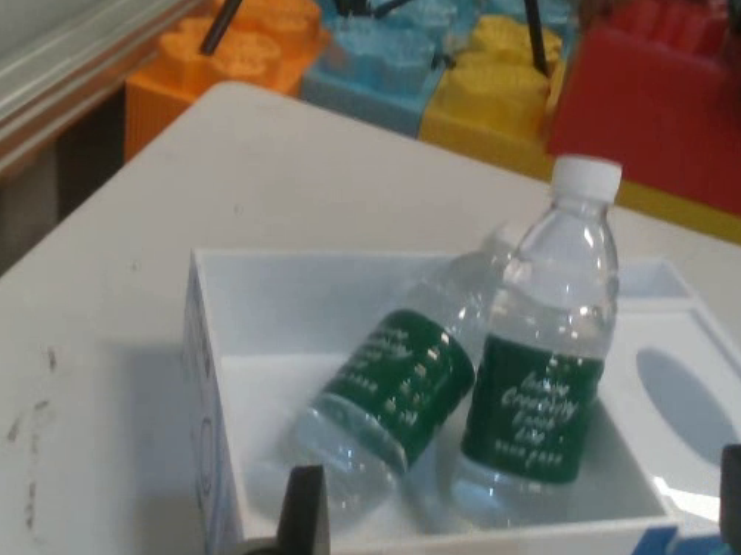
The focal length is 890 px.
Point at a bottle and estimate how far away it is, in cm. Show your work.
Position in the image: (552, 315)
Opposite edges: (488, 331), (604, 357)
Apparent span = √((604 - 488)² + (357 - 331)²) = 119 px
Actual span ≈ 5.7 cm
Distance = focal length · actual span / apparent span = 890 · 5.7 / 119 = 42.6 cm
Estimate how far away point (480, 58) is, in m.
1.11
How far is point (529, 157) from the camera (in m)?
1.04
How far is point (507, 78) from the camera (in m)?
1.07
